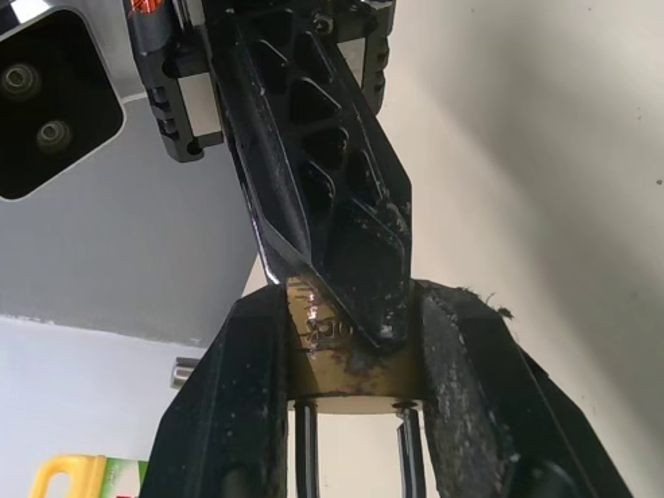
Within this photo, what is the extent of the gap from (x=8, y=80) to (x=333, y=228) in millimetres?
84

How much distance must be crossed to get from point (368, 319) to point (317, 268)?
0.040 feet

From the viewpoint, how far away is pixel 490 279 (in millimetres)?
238

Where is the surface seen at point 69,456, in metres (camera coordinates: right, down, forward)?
(-0.306, 0.243, 0.597)

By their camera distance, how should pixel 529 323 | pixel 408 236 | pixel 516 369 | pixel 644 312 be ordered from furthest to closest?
pixel 529 323, pixel 644 312, pixel 408 236, pixel 516 369

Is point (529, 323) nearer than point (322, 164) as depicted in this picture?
No

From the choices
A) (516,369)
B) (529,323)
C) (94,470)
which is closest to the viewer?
(516,369)

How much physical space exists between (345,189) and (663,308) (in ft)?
0.386

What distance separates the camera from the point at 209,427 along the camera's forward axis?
63 millimetres

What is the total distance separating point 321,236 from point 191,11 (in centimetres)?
5.7

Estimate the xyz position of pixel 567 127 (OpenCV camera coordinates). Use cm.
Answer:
(9.2, -4.8, 21.2)

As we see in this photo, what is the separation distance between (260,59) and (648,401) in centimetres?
14.4

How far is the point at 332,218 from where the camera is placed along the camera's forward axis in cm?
9.2

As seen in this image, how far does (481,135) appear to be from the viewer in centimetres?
26.8

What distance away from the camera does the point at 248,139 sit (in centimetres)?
10.4

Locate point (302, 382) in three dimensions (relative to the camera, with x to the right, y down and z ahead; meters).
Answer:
(-0.005, 0.021, 0.083)

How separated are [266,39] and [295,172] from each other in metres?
0.031

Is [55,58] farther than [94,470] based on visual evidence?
No

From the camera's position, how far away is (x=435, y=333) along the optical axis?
0.267ft

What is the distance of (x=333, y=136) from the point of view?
0.101m

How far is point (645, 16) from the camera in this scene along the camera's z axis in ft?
0.609

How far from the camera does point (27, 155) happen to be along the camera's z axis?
12.8 cm

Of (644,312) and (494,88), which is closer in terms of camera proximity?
(644,312)
